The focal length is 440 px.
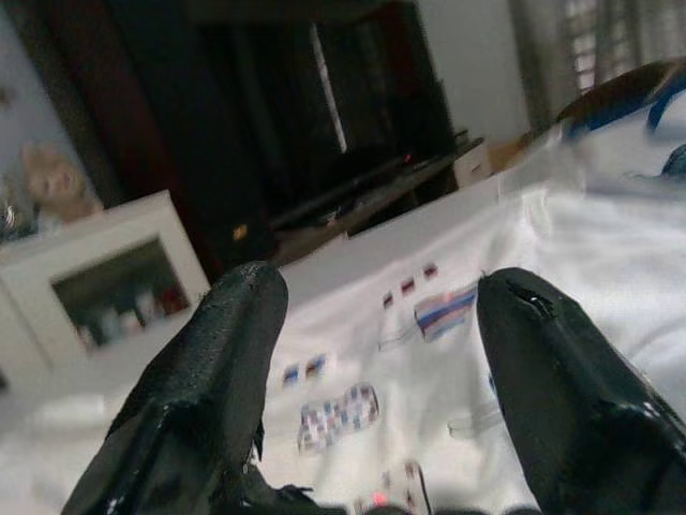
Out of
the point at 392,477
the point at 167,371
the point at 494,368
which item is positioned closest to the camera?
the point at 167,371

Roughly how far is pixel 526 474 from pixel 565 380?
2.3 centimetres

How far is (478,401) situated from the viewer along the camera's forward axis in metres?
0.21

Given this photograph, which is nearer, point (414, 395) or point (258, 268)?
point (258, 268)

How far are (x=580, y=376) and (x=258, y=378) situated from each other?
5.5cm

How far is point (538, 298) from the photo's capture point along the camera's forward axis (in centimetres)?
8.1

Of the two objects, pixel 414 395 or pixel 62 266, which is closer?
pixel 414 395

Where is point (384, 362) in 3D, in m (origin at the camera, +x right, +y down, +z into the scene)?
(0.026, 0.070, 0.290)

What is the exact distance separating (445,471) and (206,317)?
0.489 ft

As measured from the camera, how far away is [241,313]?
0.08 meters

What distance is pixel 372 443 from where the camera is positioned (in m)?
0.23

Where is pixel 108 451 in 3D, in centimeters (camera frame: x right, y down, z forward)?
(-3.1, 2.6, 5.8)

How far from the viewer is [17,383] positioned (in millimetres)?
833

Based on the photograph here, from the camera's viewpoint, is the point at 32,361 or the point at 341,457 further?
the point at 32,361

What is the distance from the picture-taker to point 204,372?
0.209ft

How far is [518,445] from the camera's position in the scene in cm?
8.0

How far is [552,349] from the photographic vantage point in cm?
7.0

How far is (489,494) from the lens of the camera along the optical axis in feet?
0.55

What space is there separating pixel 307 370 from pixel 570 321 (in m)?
0.29

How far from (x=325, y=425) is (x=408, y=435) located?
2.90 inches

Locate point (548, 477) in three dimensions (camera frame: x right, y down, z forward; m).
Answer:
(0.033, 0.036, 0.071)

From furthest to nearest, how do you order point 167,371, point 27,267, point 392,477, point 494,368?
point 27,267
point 392,477
point 494,368
point 167,371

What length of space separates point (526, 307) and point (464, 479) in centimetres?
12.4
